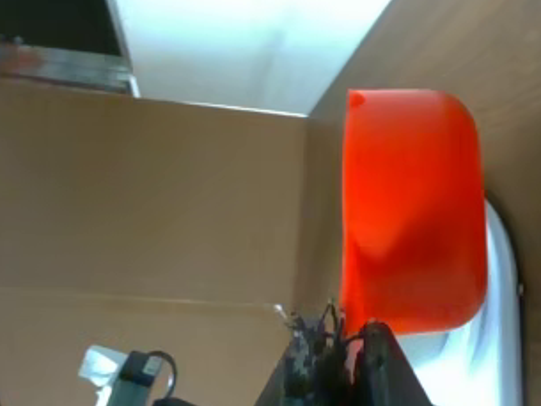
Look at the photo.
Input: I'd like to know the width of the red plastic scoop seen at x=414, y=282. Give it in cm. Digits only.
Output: 2.9
